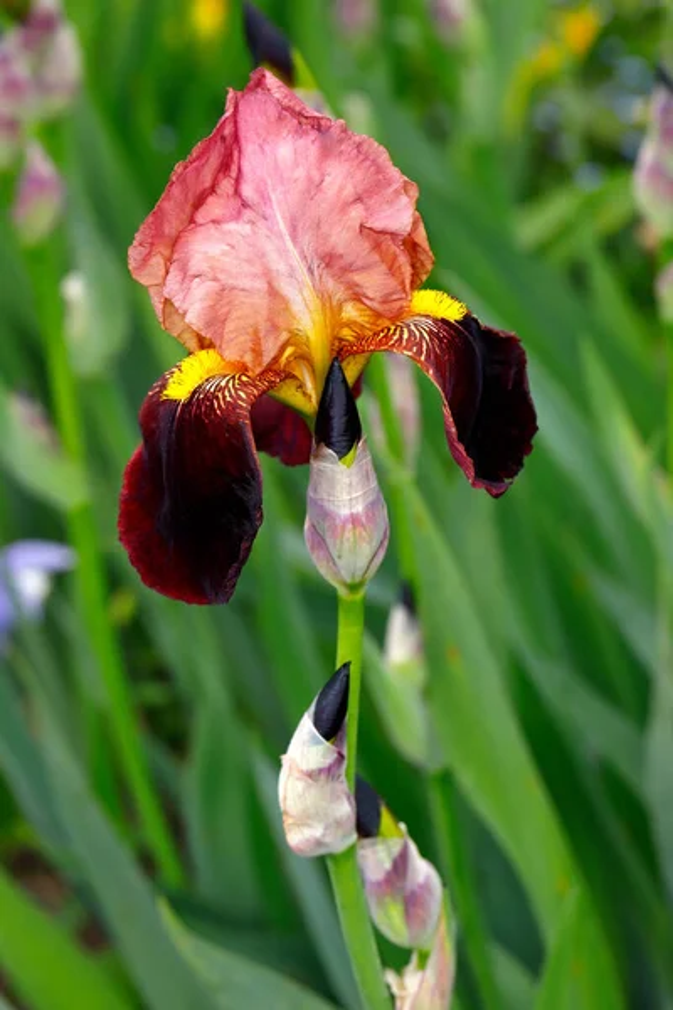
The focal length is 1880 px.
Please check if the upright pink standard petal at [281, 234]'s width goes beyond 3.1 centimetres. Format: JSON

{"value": true}

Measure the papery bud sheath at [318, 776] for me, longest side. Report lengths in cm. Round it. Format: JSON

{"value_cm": 5}

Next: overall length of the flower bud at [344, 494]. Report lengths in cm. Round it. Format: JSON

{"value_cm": 6}

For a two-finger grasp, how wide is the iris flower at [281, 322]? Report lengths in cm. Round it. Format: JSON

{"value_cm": 12}

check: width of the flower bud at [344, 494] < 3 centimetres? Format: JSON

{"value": true}

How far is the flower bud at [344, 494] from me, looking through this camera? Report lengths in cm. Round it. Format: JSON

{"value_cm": 45}

